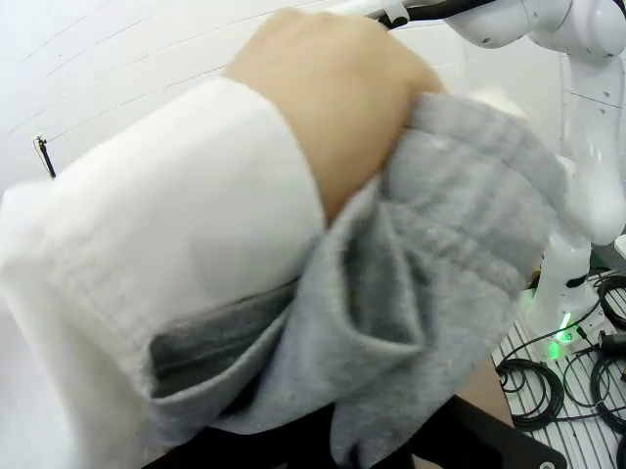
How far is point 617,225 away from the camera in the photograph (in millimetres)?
438

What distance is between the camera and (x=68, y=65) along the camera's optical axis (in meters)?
1.472

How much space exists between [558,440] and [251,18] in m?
1.845

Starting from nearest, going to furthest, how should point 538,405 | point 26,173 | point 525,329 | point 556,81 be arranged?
1. point 538,405
2. point 525,329
3. point 556,81
4. point 26,173

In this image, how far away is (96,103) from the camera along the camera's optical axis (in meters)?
1.586

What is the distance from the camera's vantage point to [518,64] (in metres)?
1.355

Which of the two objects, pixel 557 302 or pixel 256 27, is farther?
pixel 256 27

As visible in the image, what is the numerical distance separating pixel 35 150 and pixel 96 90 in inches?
26.22

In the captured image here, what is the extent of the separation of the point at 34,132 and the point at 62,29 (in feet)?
2.231

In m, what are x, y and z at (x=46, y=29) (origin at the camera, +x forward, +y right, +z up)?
(1.337, -1.515, 1.197)

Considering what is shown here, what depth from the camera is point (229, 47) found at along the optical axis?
146.9 cm

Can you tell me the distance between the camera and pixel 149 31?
4.641 ft

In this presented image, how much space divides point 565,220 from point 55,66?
7.710ft

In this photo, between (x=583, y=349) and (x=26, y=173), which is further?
(x=26, y=173)

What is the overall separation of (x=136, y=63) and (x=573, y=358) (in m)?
2.078

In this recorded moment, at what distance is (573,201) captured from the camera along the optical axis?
19.55 inches

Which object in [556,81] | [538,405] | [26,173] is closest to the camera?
[538,405]

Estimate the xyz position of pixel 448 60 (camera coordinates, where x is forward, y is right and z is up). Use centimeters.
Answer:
(144.5, 65.1, 85.0)

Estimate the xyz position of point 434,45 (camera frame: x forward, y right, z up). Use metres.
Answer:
(1.421, 0.580, 0.911)

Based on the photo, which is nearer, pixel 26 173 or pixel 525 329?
pixel 525 329

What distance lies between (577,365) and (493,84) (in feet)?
4.453

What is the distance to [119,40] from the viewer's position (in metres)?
1.426

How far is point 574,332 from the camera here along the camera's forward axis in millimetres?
621
